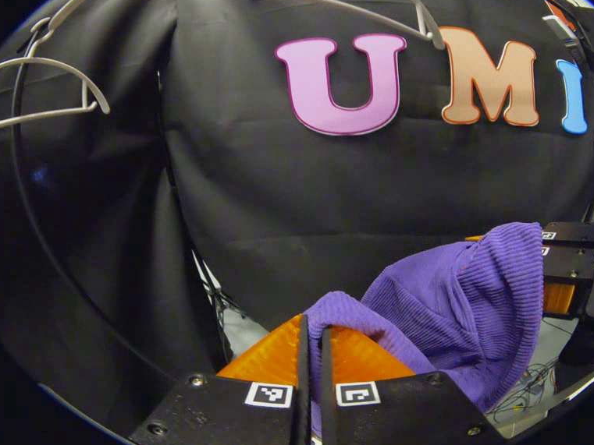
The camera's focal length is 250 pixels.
(1) In this picture, how far from the camera is the black cloth wall at (362, 185)?
Solution: 58.9 centimeters
(2) depth from camera for the surface at (192, 195)
Solution: 67.5 centimeters
(3) Please report the distance between the lens and the surface at (453, 118).
Solution: 45.0 centimeters
(4) Is the surface at (251, 21) further away from the camera than the surface at (185, 69)? Return a boolean.
Solution: false
(5) Is the surface at (129, 319) nearer to the camera than the surface at (457, 86), or the other way round?
Solution: the surface at (457, 86)
(6) If you measured straight from the surface at (192, 195) to the black cloth wall at (362, 185) with a ruler, what would you get?
Solution: 47.4 centimeters
(7) Depth estimate for the surface at (195, 30), please.
Solution: 42.9 centimeters
(8) What is the true 3D distance from the surface at (185, 69) to the surface at (195, 30)?
Solution: 13.6 centimeters
